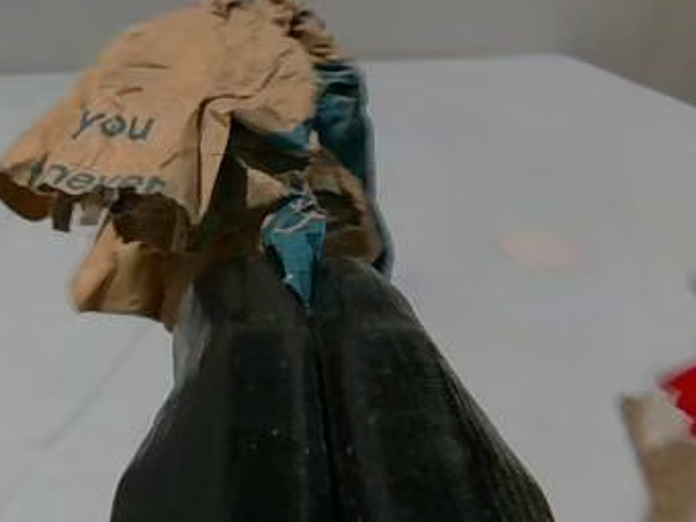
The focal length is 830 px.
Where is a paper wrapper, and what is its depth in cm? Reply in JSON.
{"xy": [179, 140], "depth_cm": 11.2}
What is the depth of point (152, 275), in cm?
12.6
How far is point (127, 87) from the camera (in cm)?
12.8
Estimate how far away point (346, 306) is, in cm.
8.2
